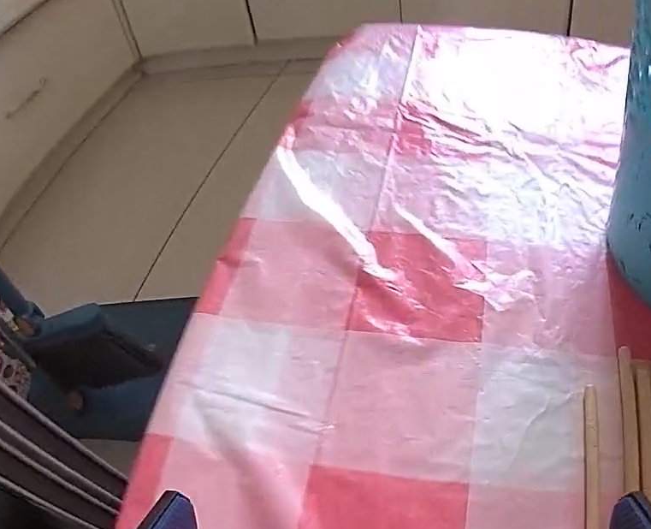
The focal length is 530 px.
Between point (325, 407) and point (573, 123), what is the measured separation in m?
0.22

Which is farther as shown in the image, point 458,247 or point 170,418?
point 458,247

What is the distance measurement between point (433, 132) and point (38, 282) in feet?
3.01

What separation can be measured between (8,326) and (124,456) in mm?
257

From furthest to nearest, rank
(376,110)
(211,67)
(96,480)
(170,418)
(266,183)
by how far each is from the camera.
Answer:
1. (211,67)
2. (96,480)
3. (376,110)
4. (266,183)
5. (170,418)

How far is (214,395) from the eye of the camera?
197mm

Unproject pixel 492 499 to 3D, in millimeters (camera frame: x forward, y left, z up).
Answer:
(154, -54, -76)

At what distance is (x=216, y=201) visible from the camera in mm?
973

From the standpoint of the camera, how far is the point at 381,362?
0.646ft

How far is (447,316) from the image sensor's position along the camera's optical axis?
206 millimetres

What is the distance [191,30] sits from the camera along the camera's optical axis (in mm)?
1270

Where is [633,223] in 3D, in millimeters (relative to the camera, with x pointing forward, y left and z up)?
(184, -121, 20)

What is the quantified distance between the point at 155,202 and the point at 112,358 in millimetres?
530

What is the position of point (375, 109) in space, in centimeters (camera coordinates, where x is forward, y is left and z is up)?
(30.9, -2.8, 9.5)

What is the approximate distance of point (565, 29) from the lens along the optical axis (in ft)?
3.23

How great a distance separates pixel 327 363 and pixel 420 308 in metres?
0.04

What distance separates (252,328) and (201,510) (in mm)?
78

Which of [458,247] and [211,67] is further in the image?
[211,67]

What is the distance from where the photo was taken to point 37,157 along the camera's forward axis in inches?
43.21

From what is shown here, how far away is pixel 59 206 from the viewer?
1096 millimetres

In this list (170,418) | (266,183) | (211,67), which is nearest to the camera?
(170,418)

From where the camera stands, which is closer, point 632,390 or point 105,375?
point 632,390

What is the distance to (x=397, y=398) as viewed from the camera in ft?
0.61
